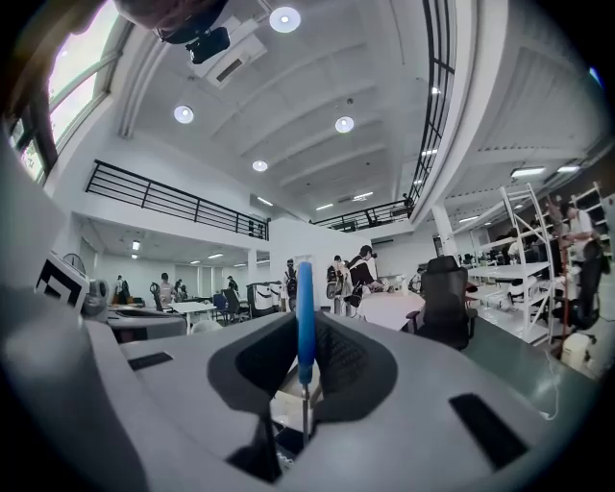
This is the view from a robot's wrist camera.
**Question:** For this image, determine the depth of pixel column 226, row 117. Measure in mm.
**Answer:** That's 3262 mm.

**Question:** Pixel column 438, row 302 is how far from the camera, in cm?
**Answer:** Approximately 111.2 cm.

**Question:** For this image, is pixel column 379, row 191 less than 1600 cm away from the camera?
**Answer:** yep

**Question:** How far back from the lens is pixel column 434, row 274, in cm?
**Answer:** Maybe 121.7 cm.

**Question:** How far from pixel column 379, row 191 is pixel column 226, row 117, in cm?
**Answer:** roughly 777.2 cm

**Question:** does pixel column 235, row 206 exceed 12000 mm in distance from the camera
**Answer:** nope

